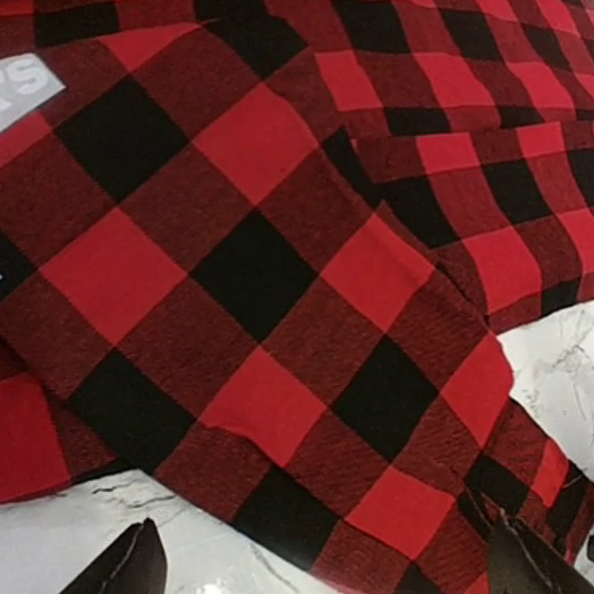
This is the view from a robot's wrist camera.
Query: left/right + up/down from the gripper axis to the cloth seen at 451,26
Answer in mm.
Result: right: 80 mm; up: 99 mm
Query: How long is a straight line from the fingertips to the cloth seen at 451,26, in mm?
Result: 312 mm
